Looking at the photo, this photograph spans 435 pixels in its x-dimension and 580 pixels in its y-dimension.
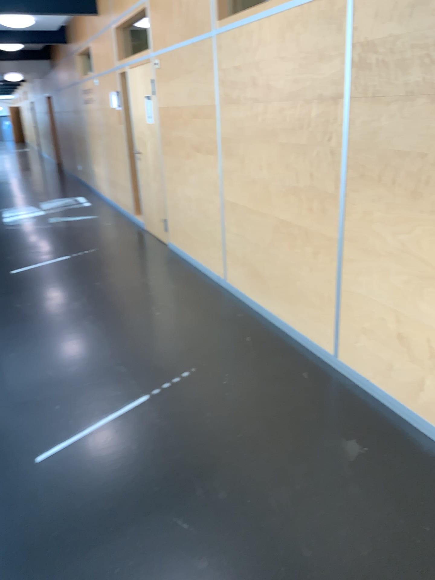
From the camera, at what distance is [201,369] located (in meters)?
3.05

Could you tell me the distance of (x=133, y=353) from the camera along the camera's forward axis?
3281 mm

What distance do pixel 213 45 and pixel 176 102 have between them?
0.89 metres

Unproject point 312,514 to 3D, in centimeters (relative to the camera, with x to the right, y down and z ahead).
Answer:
(38, 92, 194)

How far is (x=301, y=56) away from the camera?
2.69 metres

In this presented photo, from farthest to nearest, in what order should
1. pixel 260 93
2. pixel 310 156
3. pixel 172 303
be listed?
pixel 172 303 → pixel 260 93 → pixel 310 156

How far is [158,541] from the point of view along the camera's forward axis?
6.07 feet

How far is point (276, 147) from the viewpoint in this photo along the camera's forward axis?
10.1 feet

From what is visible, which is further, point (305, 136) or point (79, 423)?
point (305, 136)

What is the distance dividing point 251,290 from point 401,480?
6.46 feet

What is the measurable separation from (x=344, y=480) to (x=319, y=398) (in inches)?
24.7

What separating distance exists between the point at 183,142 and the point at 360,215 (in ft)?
8.08

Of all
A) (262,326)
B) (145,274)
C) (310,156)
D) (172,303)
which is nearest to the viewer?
(310,156)

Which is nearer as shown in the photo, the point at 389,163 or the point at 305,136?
the point at 389,163

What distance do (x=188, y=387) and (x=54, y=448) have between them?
2.66 feet

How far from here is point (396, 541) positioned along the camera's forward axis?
5.93ft

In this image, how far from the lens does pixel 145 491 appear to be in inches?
82.4

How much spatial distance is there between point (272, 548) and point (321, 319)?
1.46 metres

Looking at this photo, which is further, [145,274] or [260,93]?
[145,274]

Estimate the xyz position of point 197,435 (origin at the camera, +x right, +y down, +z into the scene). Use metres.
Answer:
(-0.10, 0.76, 2.44)

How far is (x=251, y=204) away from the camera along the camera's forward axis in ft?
11.5

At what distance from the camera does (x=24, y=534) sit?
1911 mm

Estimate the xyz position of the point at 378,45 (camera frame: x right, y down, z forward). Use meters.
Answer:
(0.71, -1.05, 2.15)
